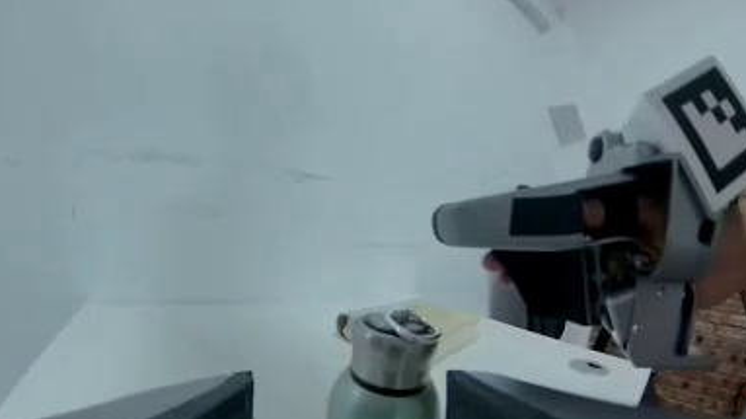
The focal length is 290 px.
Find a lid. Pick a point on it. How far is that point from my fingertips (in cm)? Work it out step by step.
Where the fingertips would meet: pixel (371, 366), depth ~ 11.0 cm
Lid: pixel (394, 345), depth ~ 15.3 cm
Forward = object depth - fingertip depth = 15.3 - 11.0 = 4.3 cm
Right of the fingertips ~ 1.6 cm
Down from the fingertips ~ 0.9 cm
Total distance = sqrt(forward**2 + right**2 + down**2) = sqrt(4.3**2 + 1.6**2 + 0.9**2) = 4.7 cm
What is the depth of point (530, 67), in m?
1.22
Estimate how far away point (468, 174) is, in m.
0.95
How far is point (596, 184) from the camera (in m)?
0.11
